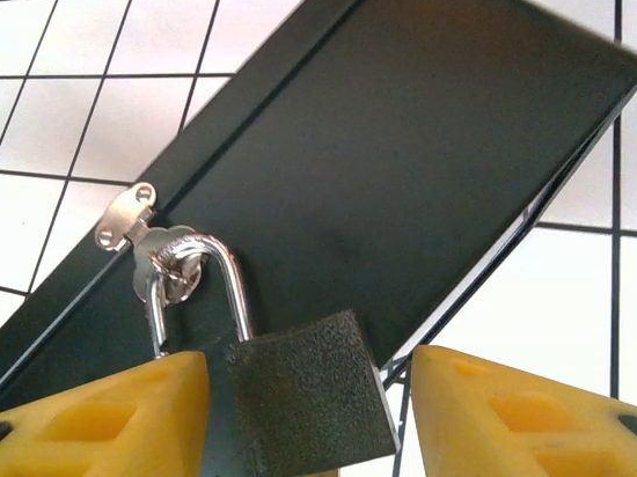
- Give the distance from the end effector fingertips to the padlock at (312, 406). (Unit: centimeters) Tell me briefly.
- The separation between the fingertips and the padlock at (312, 406) measures 0.6 cm.
